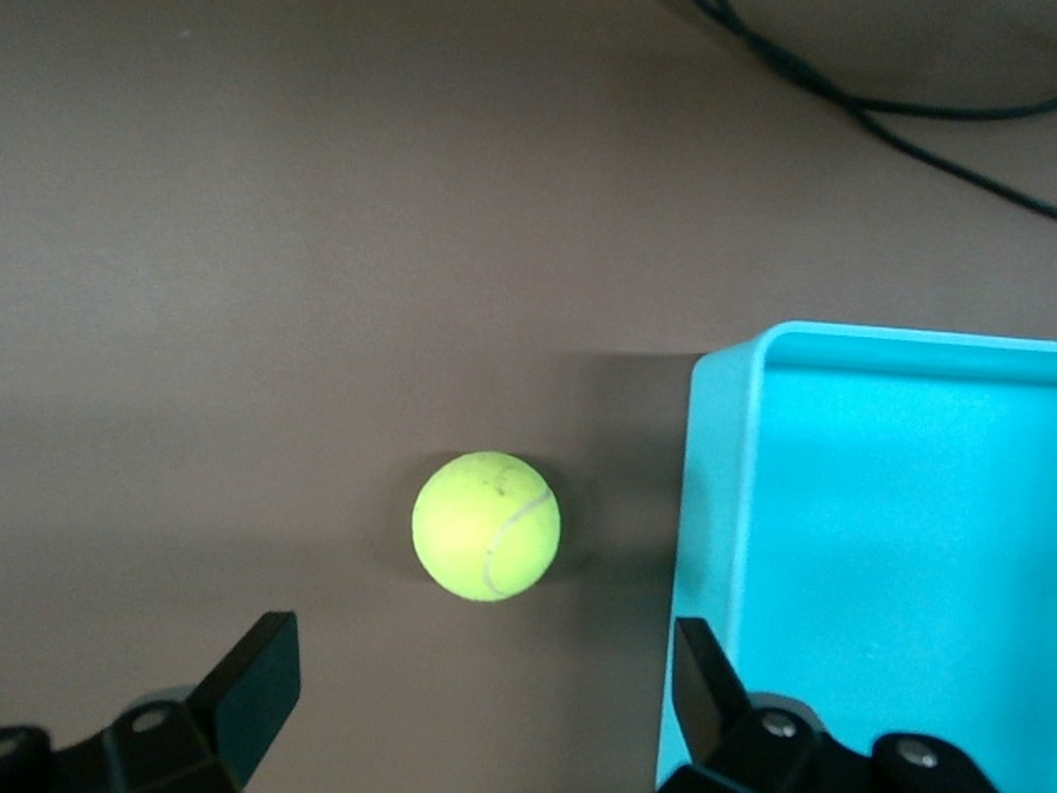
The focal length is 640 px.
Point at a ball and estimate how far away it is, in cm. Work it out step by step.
Pixel: (488, 526)
Endpoints: (433, 579), (539, 474)
Apparent span = √((539 - 433)² + (579 - 474)²) = 149 px
Actual span ≈ 6.4 cm
Distance from the camera = focal length · actual span / apparent span = 640 · 6.4 / 149 = 27.5 cm
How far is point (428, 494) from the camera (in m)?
0.28
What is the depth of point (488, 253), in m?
0.33
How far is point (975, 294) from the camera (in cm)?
34.5
